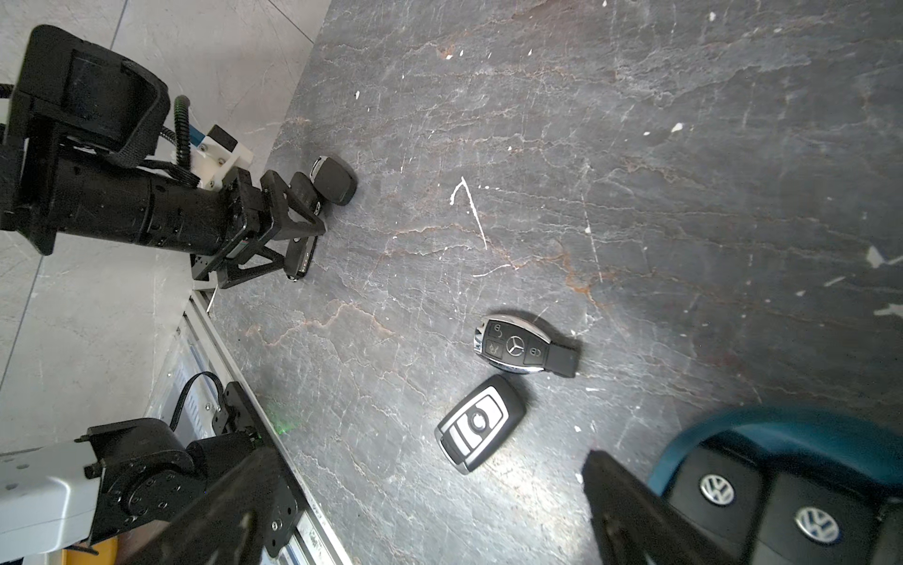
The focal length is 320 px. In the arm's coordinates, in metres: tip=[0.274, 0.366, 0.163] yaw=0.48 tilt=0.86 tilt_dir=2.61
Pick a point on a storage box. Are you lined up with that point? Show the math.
Storage box: pixel (782, 420)
Going straight down, the gripper lands at: (550, 408)
Offset right in the picture ~ 0.097 m
Offset up in the picture ~ 0.009 m (as if seen from straight overhead; perspective puts the point's pixel below the landing spot)
Picture right, in the arm's axes = (cos(yaw), sin(yaw)) = (cos(0.48), sin(0.48)) = (0.887, 0.462)
Picture up, in the arm's axes = (-sin(yaw), cos(yaw)) = (-0.462, 0.887)
Move = offset right * picture right + offset up * picture up = 0.097 * (0.887, 0.462) + 0.009 * (-0.462, 0.887) = (0.082, 0.053) m
Goal = tip + move = (0.274, 0.366) + (0.082, 0.053) = (0.356, 0.419) m
Length of the move = sqrt(0.082**2 + 0.053**2) = 0.098 m
Lined up (within 0.02 m)? 0.098 >= 0.02, so no
